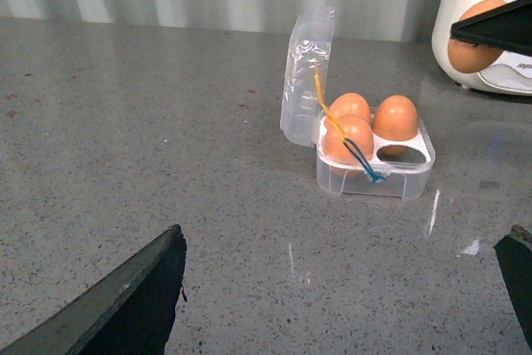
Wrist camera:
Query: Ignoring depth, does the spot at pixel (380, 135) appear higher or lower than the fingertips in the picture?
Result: higher
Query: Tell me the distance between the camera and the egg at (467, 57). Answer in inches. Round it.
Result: 11
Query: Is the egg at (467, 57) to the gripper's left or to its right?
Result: right
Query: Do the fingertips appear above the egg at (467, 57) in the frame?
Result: no
